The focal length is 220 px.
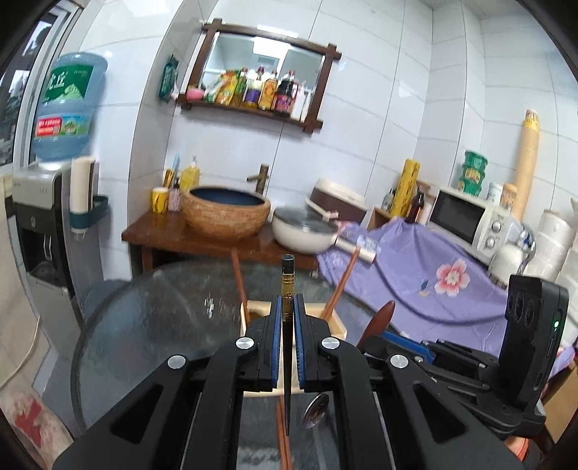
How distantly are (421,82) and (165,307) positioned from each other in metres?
1.850

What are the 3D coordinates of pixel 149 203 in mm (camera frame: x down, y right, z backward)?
(-194, -676, -915)

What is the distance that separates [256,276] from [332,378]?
0.619 metres

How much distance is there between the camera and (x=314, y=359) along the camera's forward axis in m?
0.076

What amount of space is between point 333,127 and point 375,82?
0.439 metres

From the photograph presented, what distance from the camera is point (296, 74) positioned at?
3.087ft

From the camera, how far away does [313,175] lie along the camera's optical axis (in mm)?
1203

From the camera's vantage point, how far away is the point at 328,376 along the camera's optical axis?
2.68 inches

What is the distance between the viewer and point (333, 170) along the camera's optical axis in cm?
121.0

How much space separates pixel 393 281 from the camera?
0.827m

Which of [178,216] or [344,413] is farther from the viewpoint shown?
[178,216]

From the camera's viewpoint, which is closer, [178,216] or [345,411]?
[345,411]

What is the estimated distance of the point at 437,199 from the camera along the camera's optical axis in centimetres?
95.7

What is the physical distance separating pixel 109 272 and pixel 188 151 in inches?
28.67

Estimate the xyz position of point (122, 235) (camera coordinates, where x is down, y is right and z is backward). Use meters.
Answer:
(-0.029, -0.630, -0.667)

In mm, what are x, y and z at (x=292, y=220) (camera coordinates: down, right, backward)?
(-89, 13, -864)

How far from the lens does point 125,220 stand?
0.709 m

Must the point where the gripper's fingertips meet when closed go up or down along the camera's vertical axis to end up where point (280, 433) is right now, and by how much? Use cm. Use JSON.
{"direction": "down", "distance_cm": 25.6}

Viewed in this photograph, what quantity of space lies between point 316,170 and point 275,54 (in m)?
0.726

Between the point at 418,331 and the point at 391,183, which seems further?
the point at 391,183

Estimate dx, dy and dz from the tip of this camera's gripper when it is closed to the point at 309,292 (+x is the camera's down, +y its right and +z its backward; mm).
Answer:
(115, 63, -530)

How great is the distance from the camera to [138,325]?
359mm

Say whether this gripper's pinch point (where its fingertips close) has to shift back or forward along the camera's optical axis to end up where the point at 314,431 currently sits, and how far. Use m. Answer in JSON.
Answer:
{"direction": "forward", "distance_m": 0.129}

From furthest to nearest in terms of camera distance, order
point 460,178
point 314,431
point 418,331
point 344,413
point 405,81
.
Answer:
point 405,81
point 460,178
point 418,331
point 314,431
point 344,413

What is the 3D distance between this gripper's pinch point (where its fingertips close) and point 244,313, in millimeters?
176

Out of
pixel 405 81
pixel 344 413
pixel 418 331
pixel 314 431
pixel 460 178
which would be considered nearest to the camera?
pixel 344 413

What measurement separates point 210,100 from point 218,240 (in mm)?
674
